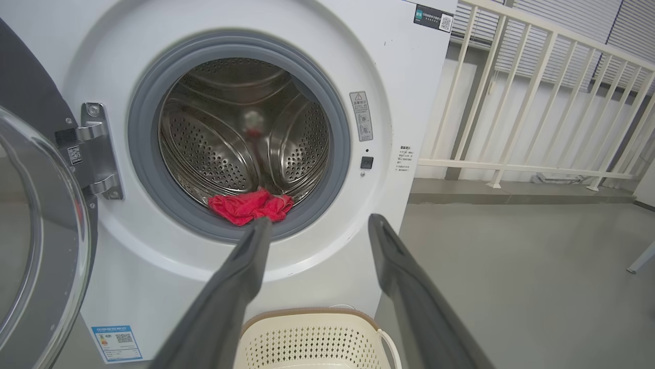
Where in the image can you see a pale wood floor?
pale wood floor not found
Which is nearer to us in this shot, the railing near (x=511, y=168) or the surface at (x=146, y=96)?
the surface at (x=146, y=96)
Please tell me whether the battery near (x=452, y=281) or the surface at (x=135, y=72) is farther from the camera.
not in frame
